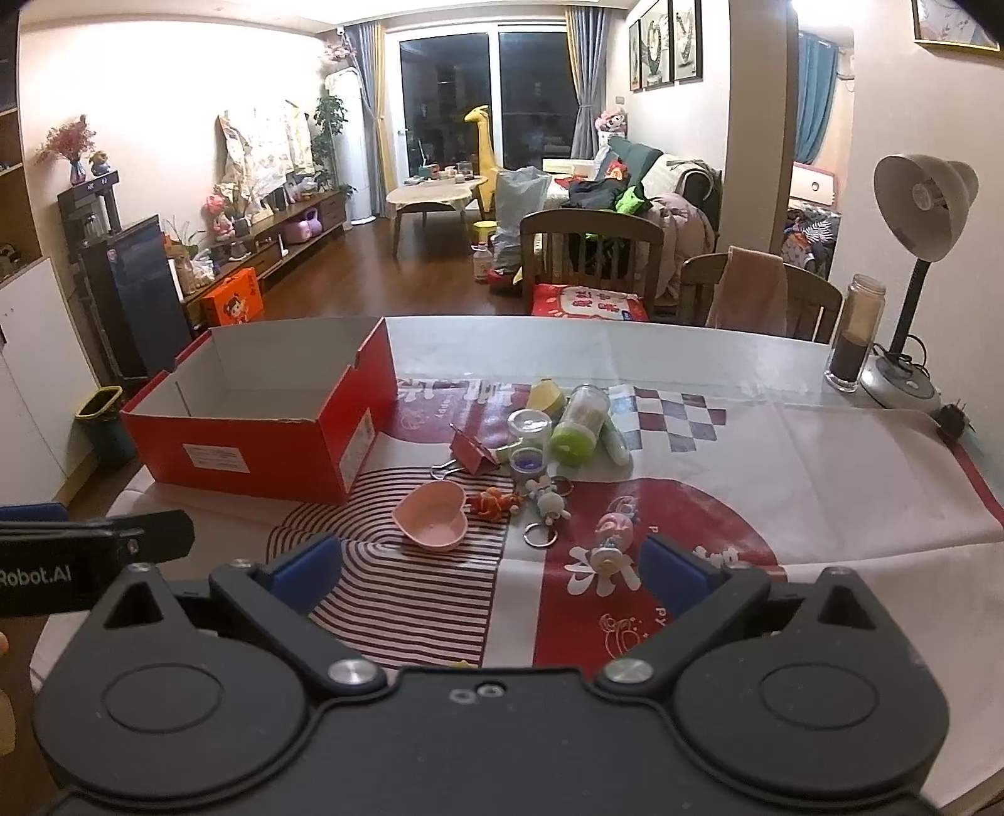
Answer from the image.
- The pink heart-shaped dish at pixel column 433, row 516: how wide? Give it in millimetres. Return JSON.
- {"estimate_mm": 67}
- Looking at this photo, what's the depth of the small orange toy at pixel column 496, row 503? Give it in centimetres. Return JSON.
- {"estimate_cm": 43.1}
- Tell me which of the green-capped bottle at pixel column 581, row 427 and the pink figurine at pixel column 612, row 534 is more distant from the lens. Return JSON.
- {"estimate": "green-capped bottle"}
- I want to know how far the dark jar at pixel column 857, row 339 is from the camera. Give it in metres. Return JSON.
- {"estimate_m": 0.540}
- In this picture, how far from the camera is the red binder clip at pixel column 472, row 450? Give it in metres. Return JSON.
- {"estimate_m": 0.474}
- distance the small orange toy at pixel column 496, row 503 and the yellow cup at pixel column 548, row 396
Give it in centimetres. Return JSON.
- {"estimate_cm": 16.0}
